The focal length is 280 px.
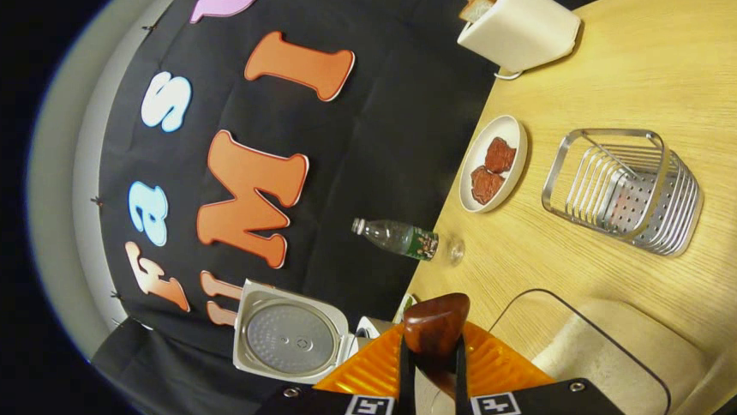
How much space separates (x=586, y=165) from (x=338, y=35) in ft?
2.260

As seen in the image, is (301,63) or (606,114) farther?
(301,63)

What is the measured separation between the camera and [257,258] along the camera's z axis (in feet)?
2.589

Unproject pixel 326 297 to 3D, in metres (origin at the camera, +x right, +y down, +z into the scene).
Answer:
(-0.147, 0.324, 0.841)

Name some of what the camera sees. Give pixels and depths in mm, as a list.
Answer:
- wooden spoon [435,325]: 100 mm

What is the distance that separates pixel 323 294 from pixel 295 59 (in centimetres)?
78.6

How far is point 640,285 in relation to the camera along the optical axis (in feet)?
0.466

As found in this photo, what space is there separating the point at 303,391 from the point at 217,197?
79.0cm

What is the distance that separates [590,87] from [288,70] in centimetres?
69.1

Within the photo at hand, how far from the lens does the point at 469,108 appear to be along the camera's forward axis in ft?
2.206

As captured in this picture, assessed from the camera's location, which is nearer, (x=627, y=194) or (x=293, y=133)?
(x=627, y=194)

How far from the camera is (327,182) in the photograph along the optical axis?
2.399 ft

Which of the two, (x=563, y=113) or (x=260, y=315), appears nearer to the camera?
(x=563, y=113)

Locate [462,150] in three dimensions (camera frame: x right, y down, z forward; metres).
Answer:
(0.255, -0.179, 0.710)

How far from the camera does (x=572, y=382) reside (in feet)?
0.174

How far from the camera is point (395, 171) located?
72.7cm

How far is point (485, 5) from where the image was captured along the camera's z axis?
278 mm

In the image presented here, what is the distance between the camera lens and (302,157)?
70.8cm
